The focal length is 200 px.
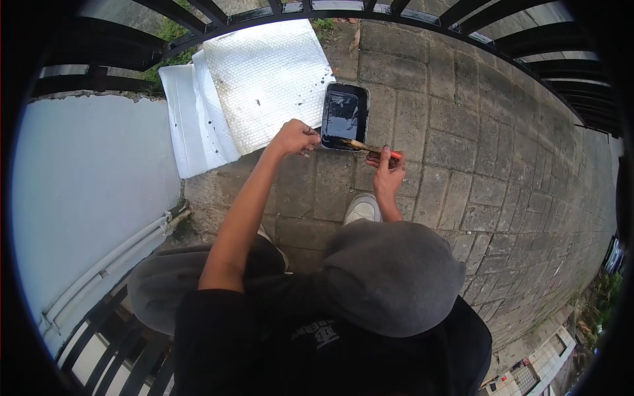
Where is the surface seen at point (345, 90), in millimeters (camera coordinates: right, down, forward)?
(63, -303, 484)

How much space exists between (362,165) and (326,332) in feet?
1.470

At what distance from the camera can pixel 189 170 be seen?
511 millimetres

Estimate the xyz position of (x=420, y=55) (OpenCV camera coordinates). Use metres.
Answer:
(0.296, -0.442, 0.436)

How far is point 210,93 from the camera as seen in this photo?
0.447m

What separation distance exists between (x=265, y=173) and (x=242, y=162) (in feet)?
0.930

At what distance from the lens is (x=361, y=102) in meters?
0.502

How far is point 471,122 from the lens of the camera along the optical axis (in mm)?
488

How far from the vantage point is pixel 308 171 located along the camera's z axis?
1.886 feet

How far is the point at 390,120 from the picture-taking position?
0.515 metres

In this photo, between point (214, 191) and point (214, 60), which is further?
point (214, 191)

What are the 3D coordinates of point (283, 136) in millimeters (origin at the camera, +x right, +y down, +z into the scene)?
(-78, -131, 384)

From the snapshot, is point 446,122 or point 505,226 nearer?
point 446,122

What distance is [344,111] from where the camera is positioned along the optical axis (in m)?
0.503

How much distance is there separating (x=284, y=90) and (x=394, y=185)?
0.373 metres

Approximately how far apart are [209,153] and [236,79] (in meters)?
0.240

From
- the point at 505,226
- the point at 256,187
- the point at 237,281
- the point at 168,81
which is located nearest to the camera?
the point at 237,281

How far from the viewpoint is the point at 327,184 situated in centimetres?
57.8

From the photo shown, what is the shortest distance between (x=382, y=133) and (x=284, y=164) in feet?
0.963

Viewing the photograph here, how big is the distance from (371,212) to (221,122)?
1.592 ft

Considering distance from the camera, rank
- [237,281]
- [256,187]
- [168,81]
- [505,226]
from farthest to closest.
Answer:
[505,226]
[168,81]
[256,187]
[237,281]

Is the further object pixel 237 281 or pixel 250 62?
pixel 250 62

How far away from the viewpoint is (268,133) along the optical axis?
497mm
